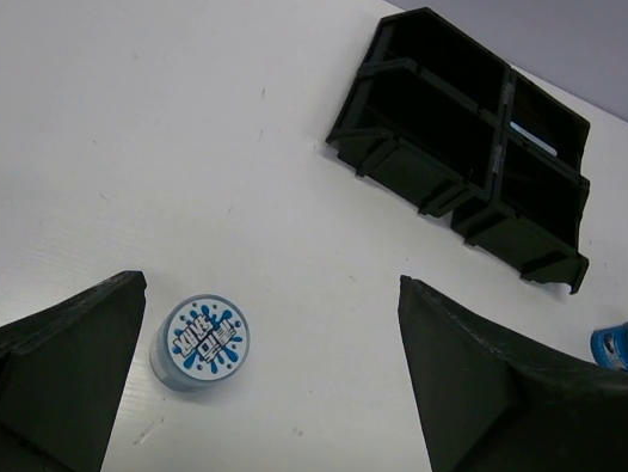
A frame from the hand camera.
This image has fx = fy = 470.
<question>farther from camera: the spot at pixel 180,322 than the spot at pixel 48,190? (yes/no)</question>
<answer>no</answer>
<question>Which one is farther, camera-wise: the spot at pixel 438,449 or the spot at pixel 293,230?</question>
<answer>the spot at pixel 293,230</answer>
<question>How far is the spot at pixel 257,372 from me, looking through this camera?</question>
<answer>409 mm</answer>
<question>I'm trying to tell which is farther from the camera, the spot at pixel 466,393 or the spot at pixel 234,338.</question>
<answer>the spot at pixel 234,338</answer>
<question>So how far is the spot at pixel 293,230 from the spot at pixel 466,393?</question>
<answer>392 mm</answer>
<question>Tell me how far it is between the spot at pixel 438,449 and the spot at pixel 180,322.</question>
<answer>252 mm</answer>
